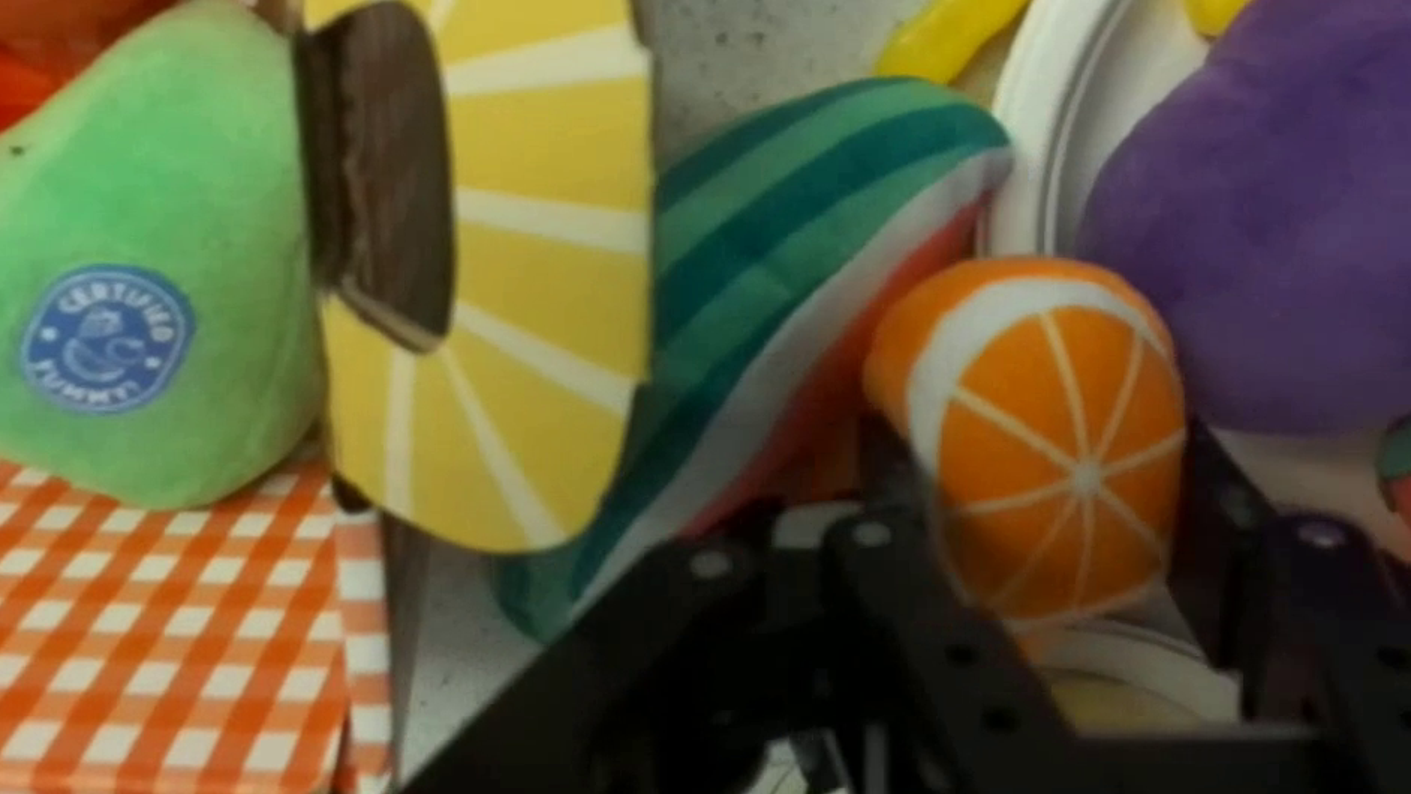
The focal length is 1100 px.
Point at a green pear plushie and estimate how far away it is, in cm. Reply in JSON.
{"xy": [96, 331], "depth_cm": 15.7}
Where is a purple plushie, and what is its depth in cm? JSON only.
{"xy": [1360, 207], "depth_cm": 15.6}
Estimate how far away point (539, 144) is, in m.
0.099
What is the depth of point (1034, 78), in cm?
18.9
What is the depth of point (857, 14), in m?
0.205
